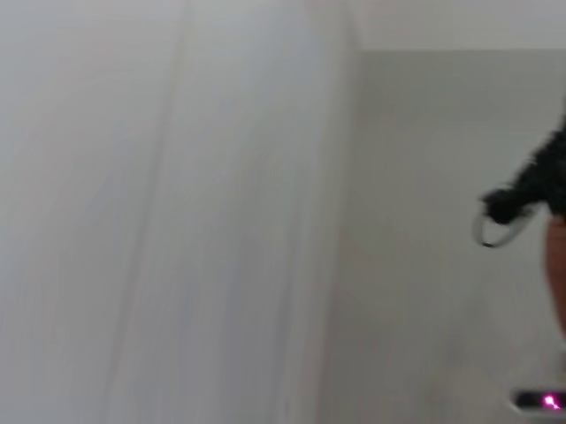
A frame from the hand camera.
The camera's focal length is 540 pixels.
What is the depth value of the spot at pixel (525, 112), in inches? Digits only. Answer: 65.9
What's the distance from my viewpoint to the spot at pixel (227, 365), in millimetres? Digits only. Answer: 900
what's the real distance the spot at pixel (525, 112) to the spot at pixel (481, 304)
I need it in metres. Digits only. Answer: 0.608
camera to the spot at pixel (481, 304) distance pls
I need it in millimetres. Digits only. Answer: 1584
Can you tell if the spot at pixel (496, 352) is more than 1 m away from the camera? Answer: Yes
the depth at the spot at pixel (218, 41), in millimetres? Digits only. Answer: 779
